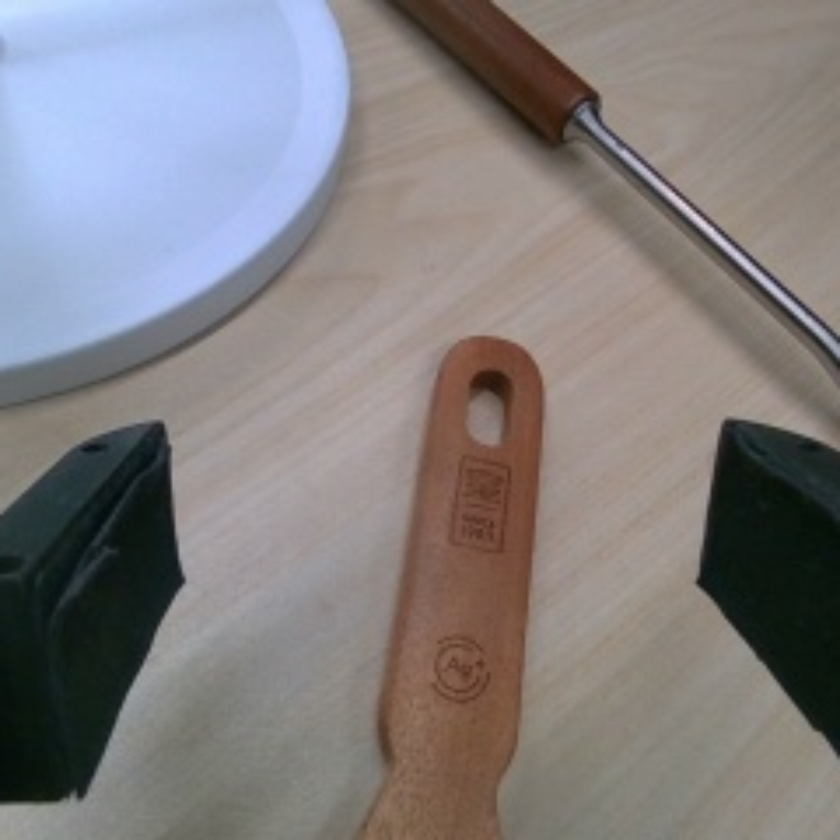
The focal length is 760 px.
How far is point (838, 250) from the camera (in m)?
0.23
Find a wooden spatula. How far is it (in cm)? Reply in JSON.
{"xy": [463, 593], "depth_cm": 14.6}
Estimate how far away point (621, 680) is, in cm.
15.1
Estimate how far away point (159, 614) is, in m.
0.09
